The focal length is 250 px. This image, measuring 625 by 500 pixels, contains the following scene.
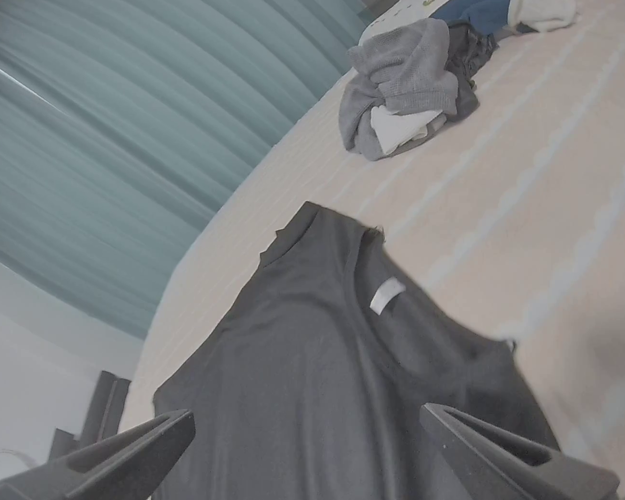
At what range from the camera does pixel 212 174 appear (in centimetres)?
149.3

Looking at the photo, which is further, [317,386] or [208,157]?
[208,157]

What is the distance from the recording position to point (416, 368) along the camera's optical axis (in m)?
0.152

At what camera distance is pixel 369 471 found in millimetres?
125

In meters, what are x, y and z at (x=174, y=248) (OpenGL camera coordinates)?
(-1.017, 0.036, -1.700)

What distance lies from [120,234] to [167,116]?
908 mm

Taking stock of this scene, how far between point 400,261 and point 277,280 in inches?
7.23

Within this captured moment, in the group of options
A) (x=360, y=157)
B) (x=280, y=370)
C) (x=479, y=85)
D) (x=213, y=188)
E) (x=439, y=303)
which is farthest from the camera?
(x=213, y=188)

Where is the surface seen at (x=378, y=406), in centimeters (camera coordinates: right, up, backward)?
(4.8, -10.9, -15.2)

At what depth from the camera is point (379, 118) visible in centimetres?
34.0

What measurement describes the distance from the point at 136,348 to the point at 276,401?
257.5 cm

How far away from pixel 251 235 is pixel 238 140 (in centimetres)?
107.3

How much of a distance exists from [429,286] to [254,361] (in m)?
0.224

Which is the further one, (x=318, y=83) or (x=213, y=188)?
(x=213, y=188)

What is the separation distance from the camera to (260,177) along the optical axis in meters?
0.959

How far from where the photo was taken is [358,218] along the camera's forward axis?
31.5 centimetres

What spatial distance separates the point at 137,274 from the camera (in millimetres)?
1740

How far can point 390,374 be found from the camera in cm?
16.3

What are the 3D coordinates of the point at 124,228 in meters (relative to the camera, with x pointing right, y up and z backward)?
(-1.345, 0.193, -1.525)

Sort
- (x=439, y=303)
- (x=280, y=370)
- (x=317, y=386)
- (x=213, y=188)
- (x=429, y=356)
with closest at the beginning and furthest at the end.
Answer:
(x=429, y=356), (x=439, y=303), (x=317, y=386), (x=280, y=370), (x=213, y=188)

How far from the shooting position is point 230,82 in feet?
4.066

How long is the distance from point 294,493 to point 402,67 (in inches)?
19.05

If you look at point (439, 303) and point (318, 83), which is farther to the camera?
point (318, 83)
